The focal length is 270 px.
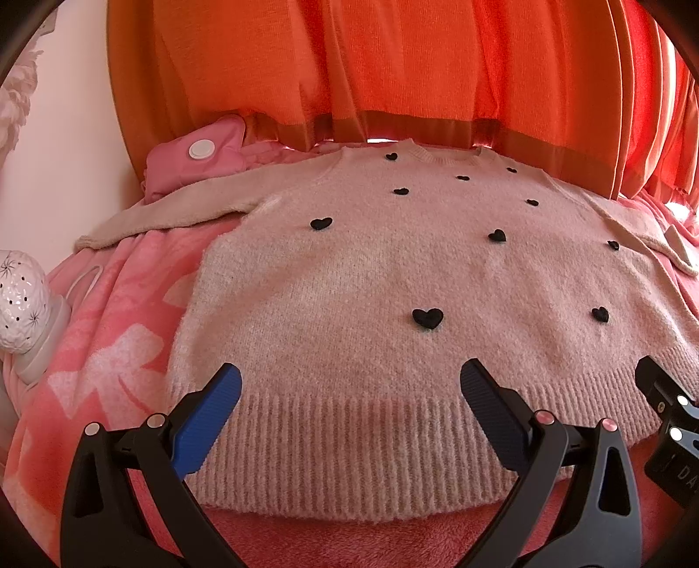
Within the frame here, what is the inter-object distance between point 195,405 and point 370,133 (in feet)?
1.914

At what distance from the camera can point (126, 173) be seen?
17.31 inches

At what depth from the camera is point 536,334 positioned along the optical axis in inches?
5.59

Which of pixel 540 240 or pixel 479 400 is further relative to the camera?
pixel 540 240

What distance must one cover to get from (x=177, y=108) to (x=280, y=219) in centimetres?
42.4

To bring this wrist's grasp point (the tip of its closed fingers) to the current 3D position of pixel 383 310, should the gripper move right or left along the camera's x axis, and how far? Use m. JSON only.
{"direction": "right", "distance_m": 0.024}

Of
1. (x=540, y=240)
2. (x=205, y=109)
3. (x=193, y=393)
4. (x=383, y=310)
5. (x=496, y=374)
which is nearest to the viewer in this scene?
(x=193, y=393)

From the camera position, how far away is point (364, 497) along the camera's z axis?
0.294 feet

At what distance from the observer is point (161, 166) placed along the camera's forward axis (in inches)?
15.53

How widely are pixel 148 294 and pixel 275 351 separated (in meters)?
0.174

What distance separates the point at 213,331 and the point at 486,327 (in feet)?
0.579

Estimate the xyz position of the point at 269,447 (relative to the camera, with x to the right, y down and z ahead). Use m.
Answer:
(-0.037, 0.076, 0.110)

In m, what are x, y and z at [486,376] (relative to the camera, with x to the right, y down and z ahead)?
(0.052, 0.033, 0.088)

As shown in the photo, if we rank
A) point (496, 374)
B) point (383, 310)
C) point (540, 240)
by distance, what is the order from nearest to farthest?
1. point (496, 374)
2. point (383, 310)
3. point (540, 240)

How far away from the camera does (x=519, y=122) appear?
0.369m

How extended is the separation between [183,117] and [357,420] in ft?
1.992

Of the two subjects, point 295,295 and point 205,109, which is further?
point 205,109

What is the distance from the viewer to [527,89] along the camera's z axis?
1.021 ft

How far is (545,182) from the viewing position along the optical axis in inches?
13.87

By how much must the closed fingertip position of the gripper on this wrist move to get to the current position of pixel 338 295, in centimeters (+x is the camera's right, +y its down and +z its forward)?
(-0.5, -3.0, 5.0)

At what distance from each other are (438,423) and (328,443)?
0.053m

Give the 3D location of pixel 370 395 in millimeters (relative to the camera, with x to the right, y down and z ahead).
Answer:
(12, 54, 127)

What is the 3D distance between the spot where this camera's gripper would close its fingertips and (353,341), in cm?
2.4

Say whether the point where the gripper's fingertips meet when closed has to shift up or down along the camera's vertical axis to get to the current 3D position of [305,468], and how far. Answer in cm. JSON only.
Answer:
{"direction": "down", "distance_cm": 4.7}

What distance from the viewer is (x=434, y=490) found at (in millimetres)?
88

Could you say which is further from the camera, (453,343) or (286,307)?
(286,307)

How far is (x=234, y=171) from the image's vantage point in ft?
1.409
